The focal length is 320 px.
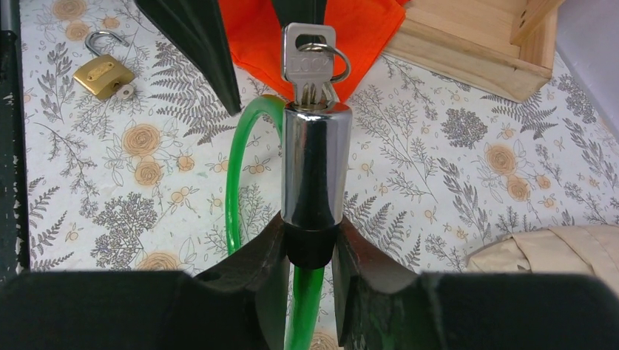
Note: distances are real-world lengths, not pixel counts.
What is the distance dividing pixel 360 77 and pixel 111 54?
1.007ft

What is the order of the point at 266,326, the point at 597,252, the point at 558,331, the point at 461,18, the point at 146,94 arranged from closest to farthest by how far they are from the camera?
the point at 558,331 < the point at 266,326 < the point at 597,252 < the point at 146,94 < the point at 461,18

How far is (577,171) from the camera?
1.311 feet

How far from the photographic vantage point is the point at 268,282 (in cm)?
8.2

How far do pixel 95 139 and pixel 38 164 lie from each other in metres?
0.059

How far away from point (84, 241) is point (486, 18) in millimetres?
592

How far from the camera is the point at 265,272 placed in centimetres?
8.0

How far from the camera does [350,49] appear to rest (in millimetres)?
411

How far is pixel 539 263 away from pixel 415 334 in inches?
13.50

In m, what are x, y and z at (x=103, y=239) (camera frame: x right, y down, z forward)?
(-0.203, 0.064, 0.314)

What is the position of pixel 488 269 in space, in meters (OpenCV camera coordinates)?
(0.174, 0.092, 0.306)

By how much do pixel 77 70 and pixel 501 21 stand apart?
570mm

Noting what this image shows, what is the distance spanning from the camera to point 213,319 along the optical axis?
4.9cm

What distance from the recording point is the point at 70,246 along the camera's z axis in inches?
12.14

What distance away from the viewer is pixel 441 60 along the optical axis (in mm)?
411

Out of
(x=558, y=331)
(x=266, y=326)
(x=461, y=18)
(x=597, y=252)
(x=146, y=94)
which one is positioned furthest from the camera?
(x=461, y=18)

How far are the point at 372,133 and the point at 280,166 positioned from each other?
0.392 feet

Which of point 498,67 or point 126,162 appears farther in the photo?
point 498,67

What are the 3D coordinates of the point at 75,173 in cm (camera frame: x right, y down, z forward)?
(-24.5, -0.2, 33.4)

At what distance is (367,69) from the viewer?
1.360 ft

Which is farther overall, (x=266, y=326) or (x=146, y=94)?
(x=146, y=94)

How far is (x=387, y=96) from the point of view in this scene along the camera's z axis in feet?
1.343

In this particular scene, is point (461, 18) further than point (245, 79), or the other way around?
point (461, 18)
